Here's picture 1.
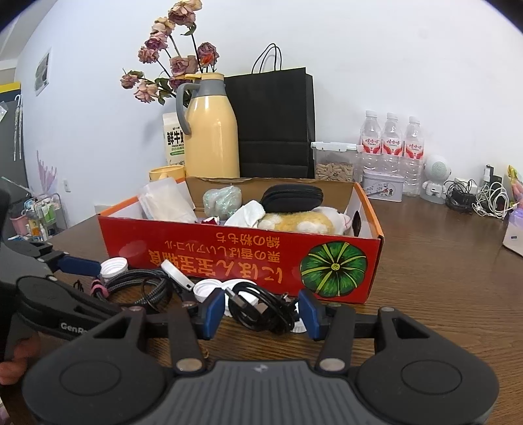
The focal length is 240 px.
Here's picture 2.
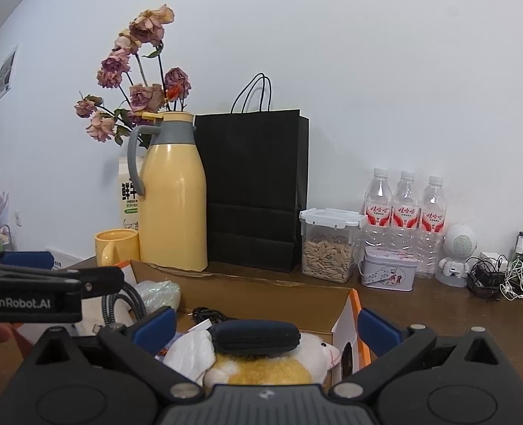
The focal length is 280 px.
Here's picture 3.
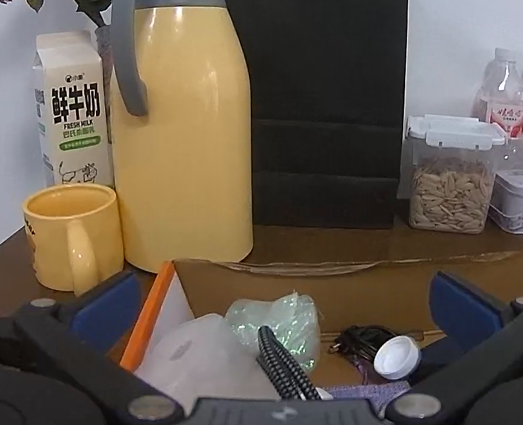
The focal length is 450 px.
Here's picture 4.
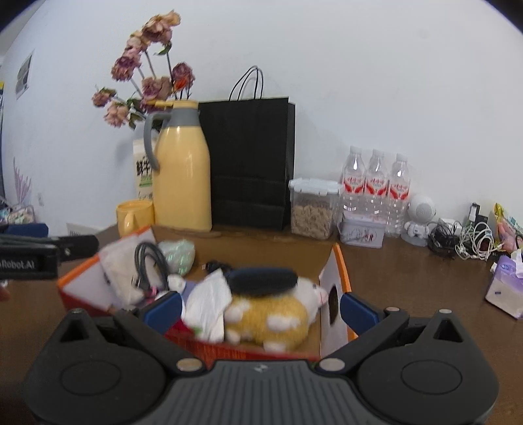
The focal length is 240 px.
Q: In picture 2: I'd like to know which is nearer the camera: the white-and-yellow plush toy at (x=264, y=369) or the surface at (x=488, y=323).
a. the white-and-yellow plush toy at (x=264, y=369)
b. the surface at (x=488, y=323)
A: a
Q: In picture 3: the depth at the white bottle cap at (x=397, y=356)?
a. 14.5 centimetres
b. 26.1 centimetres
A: b
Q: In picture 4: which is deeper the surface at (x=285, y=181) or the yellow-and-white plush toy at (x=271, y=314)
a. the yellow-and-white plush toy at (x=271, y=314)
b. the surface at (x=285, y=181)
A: b
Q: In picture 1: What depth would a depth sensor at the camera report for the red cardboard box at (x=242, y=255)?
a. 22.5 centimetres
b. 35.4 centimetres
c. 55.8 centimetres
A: a
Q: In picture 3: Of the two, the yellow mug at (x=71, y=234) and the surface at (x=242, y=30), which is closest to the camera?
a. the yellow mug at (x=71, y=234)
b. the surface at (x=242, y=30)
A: a
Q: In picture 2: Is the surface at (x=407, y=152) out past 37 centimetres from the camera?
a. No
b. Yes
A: b
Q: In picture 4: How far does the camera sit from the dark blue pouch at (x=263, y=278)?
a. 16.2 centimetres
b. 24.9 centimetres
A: b
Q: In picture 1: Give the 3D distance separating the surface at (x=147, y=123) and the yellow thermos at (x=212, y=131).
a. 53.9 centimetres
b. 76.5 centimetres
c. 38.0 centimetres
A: a
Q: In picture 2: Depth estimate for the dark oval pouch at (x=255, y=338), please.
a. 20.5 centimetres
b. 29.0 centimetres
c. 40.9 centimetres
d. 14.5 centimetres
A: a
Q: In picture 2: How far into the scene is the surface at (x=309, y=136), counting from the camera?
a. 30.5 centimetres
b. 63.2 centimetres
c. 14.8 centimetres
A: b
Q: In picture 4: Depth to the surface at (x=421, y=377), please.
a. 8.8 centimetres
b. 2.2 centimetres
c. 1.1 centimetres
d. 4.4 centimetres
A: d
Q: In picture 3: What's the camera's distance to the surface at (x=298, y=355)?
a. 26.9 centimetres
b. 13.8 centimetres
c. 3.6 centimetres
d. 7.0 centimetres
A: a
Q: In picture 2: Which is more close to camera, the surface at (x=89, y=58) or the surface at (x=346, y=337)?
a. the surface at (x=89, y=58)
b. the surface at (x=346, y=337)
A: b
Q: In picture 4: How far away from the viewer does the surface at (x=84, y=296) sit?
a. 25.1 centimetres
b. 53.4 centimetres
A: a
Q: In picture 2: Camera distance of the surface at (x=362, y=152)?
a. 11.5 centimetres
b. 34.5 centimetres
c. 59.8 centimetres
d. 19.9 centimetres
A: c
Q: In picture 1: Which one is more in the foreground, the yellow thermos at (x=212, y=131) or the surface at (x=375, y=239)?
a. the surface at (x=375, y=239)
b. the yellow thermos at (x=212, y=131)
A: a
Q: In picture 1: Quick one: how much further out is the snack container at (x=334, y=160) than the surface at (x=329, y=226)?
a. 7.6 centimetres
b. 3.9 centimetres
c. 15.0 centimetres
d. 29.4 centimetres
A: d
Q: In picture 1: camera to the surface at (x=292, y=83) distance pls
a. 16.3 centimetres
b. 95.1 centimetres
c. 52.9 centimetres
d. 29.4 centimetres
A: c
